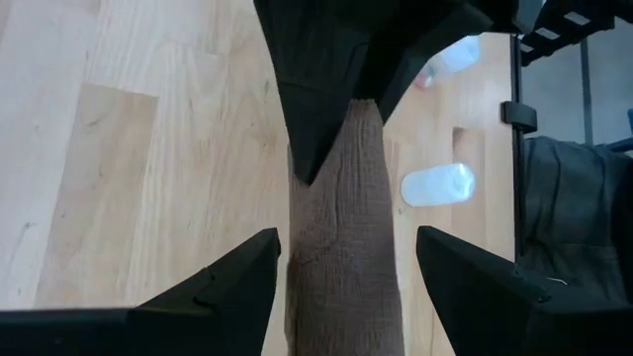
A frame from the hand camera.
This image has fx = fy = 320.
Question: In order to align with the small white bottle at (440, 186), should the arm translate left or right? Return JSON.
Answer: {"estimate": "right"}

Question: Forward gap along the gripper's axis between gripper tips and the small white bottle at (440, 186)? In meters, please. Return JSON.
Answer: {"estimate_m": 0.151}

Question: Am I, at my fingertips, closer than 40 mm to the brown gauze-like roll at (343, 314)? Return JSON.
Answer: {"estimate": true}

